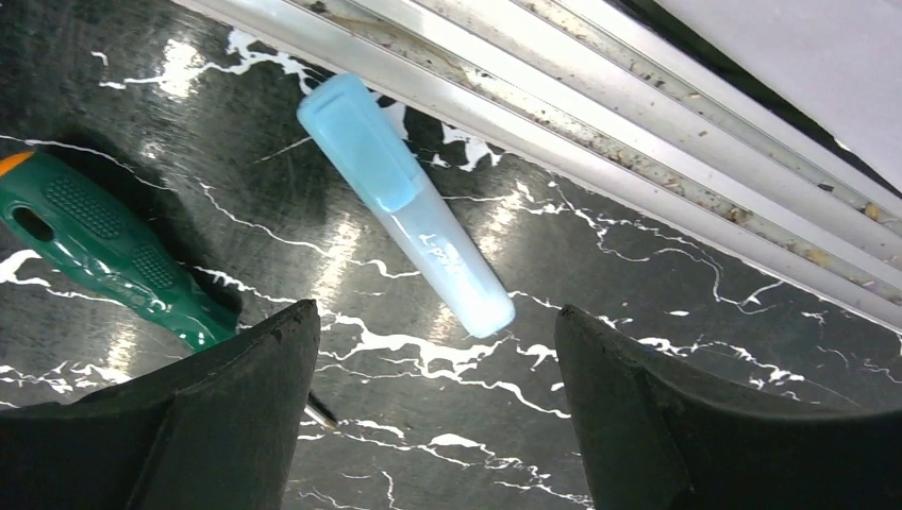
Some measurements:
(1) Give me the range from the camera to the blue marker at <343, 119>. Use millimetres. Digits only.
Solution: 146
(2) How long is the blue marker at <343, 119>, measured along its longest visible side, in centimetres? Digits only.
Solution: 11.6
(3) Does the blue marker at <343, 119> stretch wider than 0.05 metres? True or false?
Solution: false
